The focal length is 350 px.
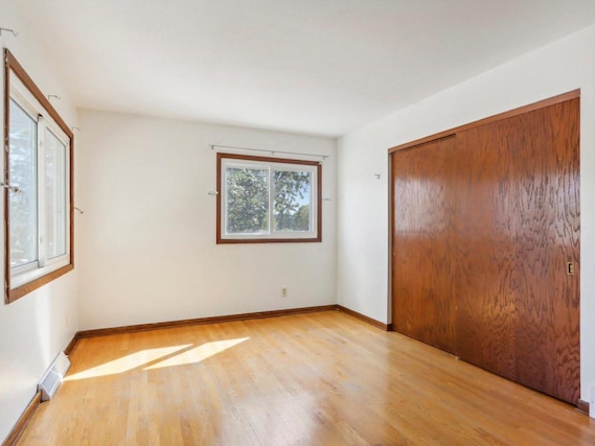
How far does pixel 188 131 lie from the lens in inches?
168

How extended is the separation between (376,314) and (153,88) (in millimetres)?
3429

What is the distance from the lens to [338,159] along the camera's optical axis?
5.09 meters

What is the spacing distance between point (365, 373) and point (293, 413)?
0.85 metres

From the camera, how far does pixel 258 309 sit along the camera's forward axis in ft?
15.1

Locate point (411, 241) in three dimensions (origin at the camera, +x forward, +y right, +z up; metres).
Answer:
(3.80, 1.23, -0.20)

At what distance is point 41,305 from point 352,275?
3.42 m

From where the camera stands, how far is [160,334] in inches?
153

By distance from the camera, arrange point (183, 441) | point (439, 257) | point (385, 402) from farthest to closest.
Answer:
point (439, 257)
point (385, 402)
point (183, 441)

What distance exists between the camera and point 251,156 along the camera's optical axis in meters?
4.58

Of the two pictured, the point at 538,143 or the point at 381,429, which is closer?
the point at 381,429

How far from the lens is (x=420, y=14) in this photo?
211 centimetres

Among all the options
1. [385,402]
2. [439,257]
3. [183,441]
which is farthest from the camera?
[439,257]

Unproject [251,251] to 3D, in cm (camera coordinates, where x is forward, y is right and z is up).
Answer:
(458, -60, -37)

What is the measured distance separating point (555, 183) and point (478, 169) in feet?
2.11

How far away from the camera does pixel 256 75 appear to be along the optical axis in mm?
2962

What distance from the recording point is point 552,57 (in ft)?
8.09

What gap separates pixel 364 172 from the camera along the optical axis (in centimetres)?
452

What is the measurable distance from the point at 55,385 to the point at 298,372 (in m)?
1.80

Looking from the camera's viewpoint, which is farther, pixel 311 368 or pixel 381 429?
pixel 311 368

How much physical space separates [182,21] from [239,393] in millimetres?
2523

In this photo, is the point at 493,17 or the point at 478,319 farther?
the point at 478,319

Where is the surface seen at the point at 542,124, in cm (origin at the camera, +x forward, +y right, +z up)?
(254, 176, 71)
